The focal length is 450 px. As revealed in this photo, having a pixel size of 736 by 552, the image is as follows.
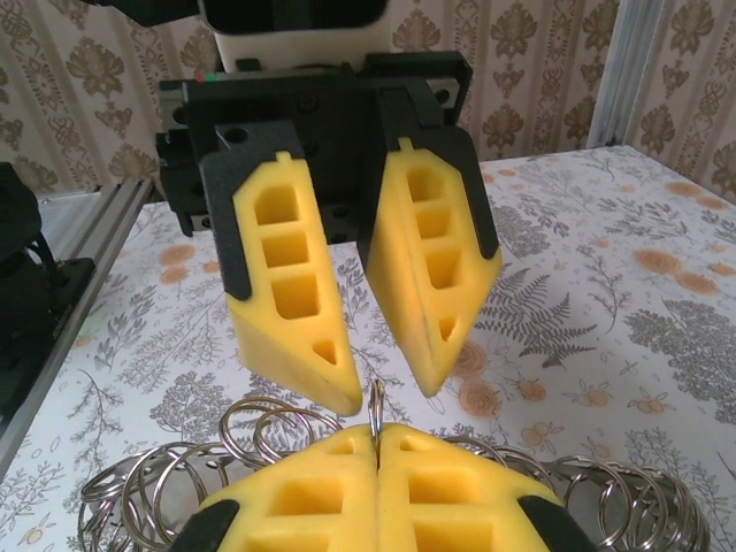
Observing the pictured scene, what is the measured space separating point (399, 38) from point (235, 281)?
613 millimetres

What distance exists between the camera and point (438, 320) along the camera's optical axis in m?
0.110

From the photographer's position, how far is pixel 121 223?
1.847 ft

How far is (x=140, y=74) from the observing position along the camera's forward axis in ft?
1.920

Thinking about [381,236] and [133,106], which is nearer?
[381,236]

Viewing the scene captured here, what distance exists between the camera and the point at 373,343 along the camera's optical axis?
369 mm

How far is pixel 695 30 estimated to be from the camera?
1.888 feet

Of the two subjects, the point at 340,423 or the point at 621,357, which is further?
the point at 621,357

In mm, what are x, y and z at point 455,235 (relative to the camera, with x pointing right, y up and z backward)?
(22, 11, -119)

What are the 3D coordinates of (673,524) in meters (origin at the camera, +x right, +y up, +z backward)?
(0.150, -0.124, -0.220)

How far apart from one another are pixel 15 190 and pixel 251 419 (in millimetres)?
258

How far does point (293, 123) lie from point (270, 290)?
5.5 centimetres

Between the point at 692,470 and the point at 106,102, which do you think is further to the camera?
the point at 106,102

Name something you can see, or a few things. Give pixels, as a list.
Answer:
- keyring (374, 397)

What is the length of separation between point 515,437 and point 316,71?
25.6 cm

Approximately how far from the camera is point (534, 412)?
30.7 centimetres

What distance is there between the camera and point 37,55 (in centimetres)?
55.4

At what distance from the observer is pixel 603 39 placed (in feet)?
2.178
